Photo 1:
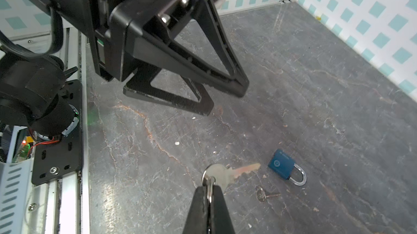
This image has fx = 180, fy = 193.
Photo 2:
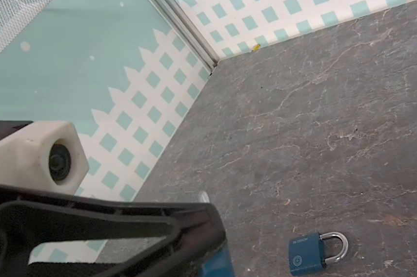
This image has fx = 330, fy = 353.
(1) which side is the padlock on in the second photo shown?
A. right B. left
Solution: A
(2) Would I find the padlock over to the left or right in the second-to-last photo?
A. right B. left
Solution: A
